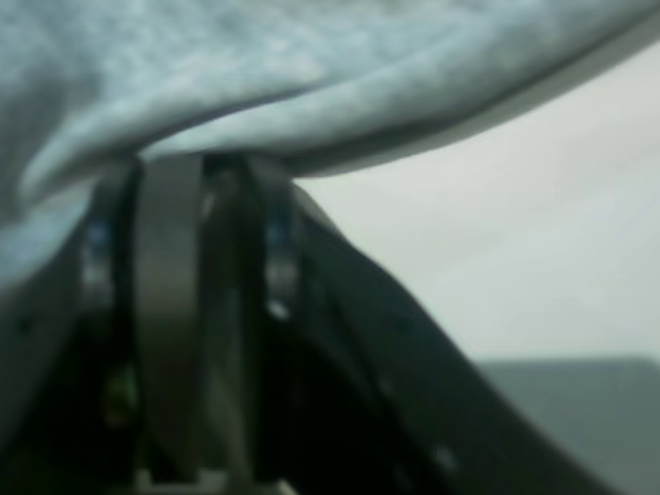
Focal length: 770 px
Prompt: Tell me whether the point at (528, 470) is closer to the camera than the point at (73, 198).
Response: Yes

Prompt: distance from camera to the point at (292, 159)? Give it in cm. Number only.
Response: 11.0

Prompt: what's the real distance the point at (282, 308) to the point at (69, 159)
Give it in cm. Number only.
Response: 5.0

